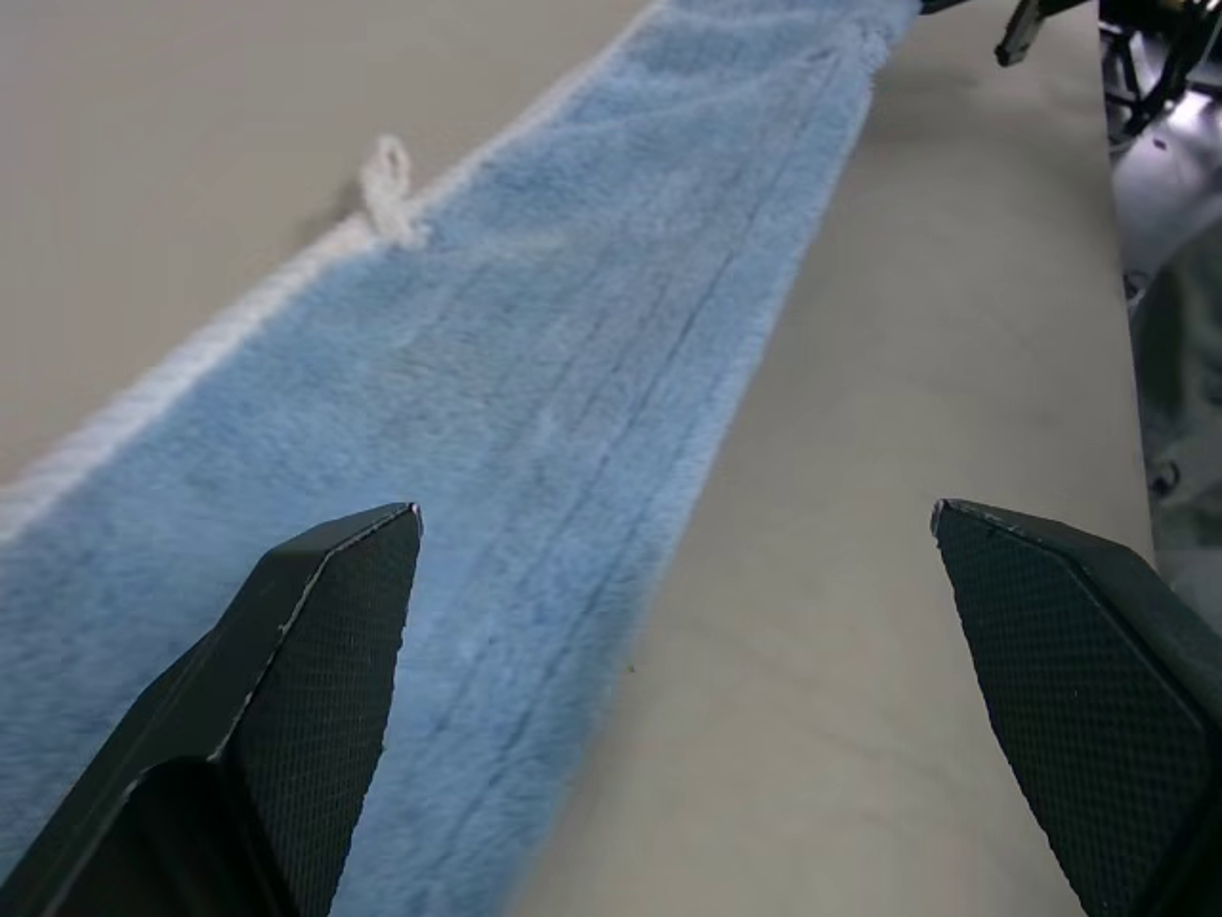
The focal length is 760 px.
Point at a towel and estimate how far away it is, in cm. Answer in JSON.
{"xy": [520, 352], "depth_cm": 18.2}
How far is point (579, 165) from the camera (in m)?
0.231
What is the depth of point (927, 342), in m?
0.234
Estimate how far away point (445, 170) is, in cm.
22.8
